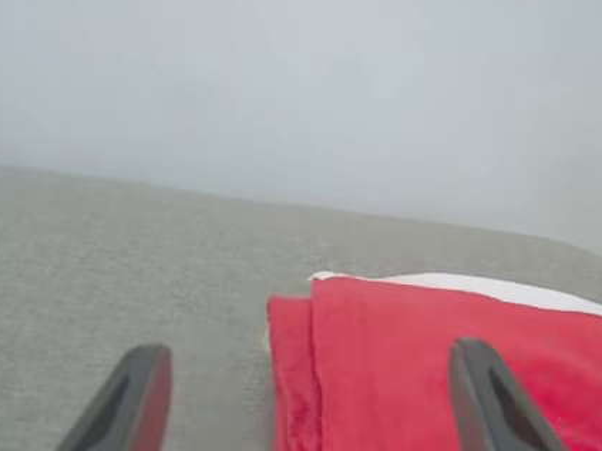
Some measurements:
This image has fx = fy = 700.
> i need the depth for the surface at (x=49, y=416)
~0.252 metres.
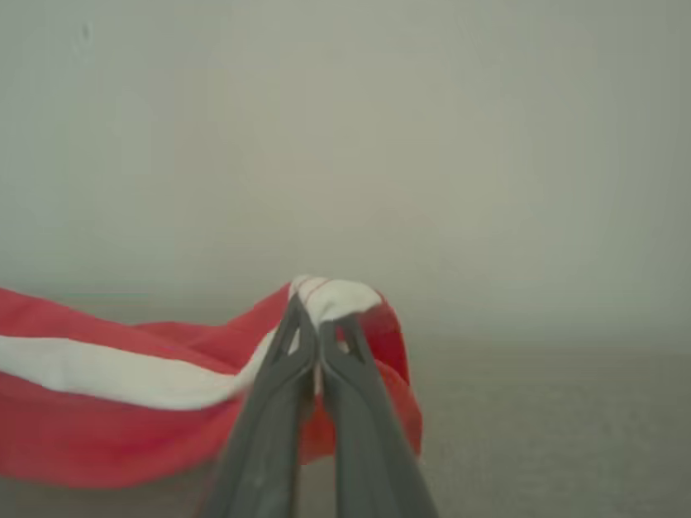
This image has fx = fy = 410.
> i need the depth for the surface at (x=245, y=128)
~0.452 metres.
